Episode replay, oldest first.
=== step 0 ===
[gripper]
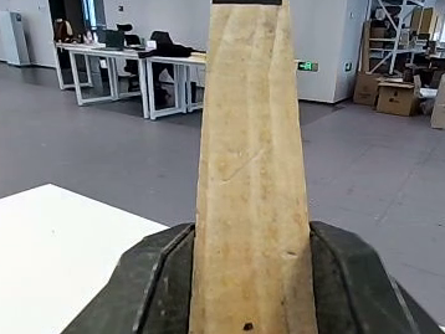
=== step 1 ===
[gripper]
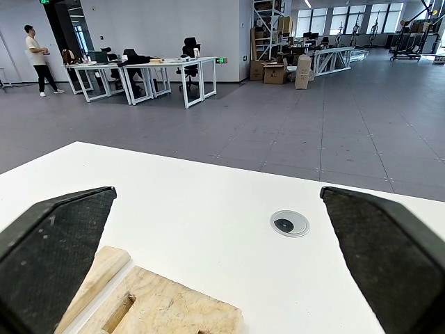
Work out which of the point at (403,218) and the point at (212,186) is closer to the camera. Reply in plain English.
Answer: Measured from the camera, the closer of the point at (403,218) and the point at (212,186) is the point at (403,218).
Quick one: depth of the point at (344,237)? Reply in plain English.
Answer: The z-distance from the camera to the point at (344,237) is 8 centimetres.
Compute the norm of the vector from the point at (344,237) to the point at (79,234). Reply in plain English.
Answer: The estimated distance from the point at (79,234) to the point at (344,237) is 10 centimetres.
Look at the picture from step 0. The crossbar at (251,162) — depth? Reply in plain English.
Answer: The estimated depth of the crossbar at (251,162) from the camera is 10 centimetres.
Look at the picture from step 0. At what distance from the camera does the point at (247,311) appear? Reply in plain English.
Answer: The distance between the lens and the point at (247,311) is 8 centimetres.
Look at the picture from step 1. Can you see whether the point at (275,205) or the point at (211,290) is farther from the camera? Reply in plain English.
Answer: Seen from the camera, of the point at (275,205) and the point at (211,290) the further one is the point at (275,205).
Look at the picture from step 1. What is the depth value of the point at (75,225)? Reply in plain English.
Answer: From the lens, the point at (75,225) is about 7 centimetres away.
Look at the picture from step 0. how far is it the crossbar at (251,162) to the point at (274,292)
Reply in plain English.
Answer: The Euclidean distance from the crossbar at (251,162) to the point at (274,292) measures 4 centimetres.
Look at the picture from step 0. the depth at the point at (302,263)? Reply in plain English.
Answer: The z-distance from the camera to the point at (302,263) is 8 centimetres.
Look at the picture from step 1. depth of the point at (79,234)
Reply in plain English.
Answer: Seen from the camera, the point at (79,234) lies at a depth of 8 centimetres.
